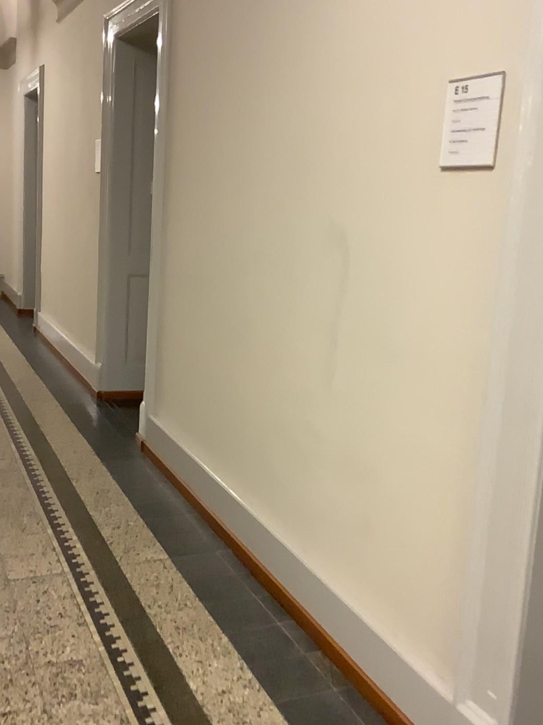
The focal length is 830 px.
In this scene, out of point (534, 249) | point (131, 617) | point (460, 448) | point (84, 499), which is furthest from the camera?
point (84, 499)

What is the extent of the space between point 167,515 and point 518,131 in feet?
8.12

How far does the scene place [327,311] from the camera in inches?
107

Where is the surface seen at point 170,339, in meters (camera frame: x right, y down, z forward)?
(-0.51, -0.12, 4.26)

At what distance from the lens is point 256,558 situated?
3210 mm

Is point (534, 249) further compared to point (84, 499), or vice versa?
point (84, 499)

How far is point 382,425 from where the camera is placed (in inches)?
95.3

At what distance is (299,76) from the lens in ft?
9.38

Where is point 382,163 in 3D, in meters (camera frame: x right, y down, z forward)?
(0.32, -0.58, 2.39)

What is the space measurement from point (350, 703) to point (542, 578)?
81 cm

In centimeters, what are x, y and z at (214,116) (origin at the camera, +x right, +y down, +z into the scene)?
(-26, -110, 370)

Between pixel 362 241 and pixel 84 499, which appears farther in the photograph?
pixel 84 499

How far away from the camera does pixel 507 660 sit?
190 cm

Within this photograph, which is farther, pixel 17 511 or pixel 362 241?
pixel 17 511

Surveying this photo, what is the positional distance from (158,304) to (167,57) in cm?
132

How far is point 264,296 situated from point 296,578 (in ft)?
3.44

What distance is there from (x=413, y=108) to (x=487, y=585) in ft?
4.13

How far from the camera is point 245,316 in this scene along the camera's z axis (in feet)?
11.0

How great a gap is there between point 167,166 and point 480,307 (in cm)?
274

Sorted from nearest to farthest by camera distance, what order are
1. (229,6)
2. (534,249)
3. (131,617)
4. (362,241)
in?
(534,249)
(362,241)
(131,617)
(229,6)

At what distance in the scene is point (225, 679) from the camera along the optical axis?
249 cm

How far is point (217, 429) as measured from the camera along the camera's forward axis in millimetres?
3661

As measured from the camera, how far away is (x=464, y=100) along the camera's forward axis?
2.04 m
